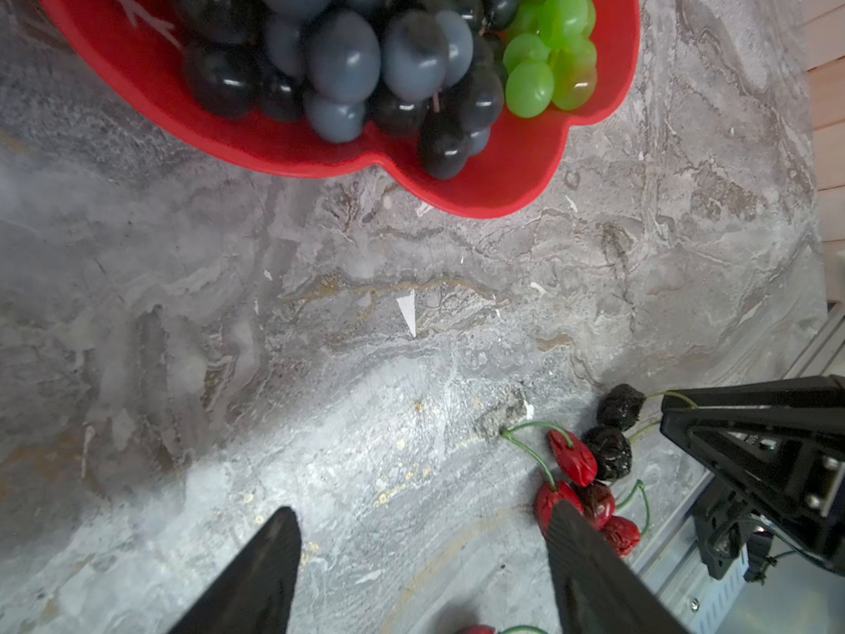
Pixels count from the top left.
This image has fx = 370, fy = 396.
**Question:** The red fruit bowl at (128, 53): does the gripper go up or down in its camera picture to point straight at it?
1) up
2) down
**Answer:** 1

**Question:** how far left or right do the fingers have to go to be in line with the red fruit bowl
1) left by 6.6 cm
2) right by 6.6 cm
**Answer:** 1

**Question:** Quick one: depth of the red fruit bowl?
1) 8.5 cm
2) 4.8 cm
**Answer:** 1

